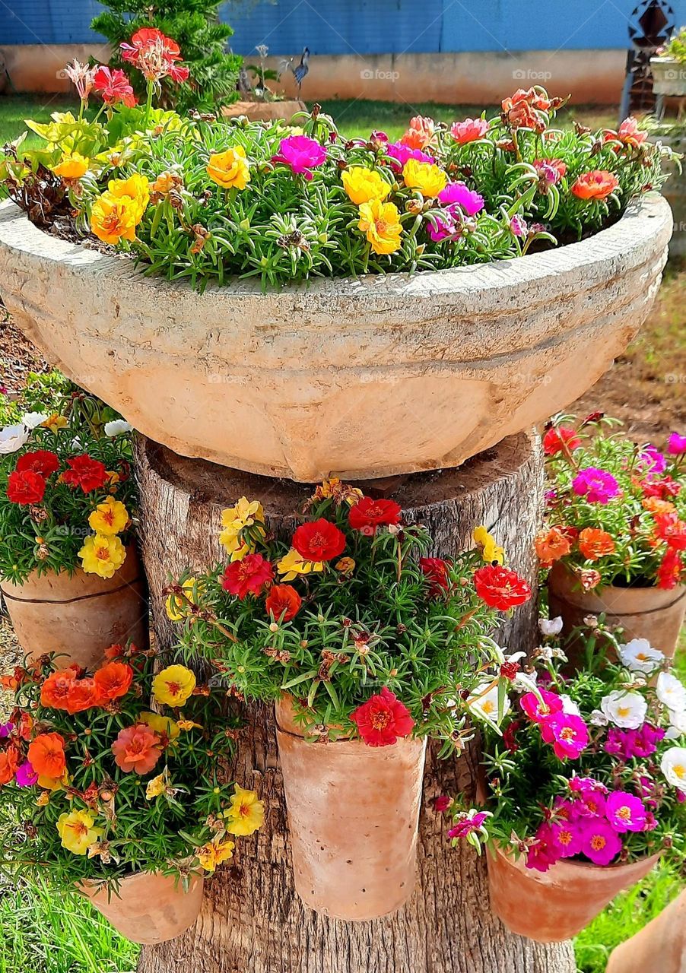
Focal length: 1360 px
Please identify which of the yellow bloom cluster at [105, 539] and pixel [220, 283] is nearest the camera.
pixel [220, 283]
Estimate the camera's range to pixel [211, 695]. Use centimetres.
110
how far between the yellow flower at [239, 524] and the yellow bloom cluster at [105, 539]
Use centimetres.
17
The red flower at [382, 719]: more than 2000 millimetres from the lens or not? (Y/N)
N
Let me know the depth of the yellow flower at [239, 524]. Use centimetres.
98
